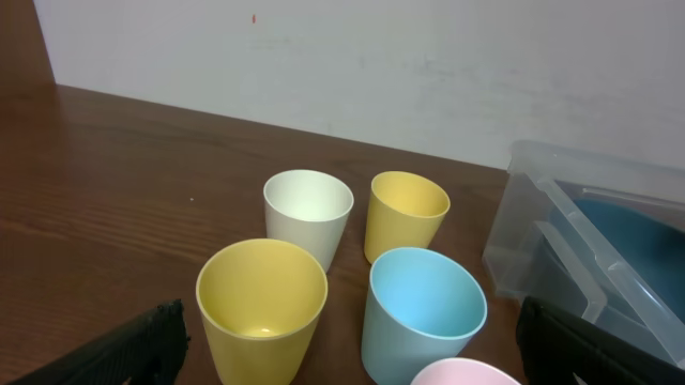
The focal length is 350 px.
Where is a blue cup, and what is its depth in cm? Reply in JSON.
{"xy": [426, 305], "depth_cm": 27.1}
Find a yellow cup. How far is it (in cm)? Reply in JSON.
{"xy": [410, 201], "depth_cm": 35.8}
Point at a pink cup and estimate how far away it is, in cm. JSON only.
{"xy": [447, 368], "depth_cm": 20.0}
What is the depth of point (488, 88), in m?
0.527
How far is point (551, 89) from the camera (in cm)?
51.9
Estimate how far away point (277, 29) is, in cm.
51.7
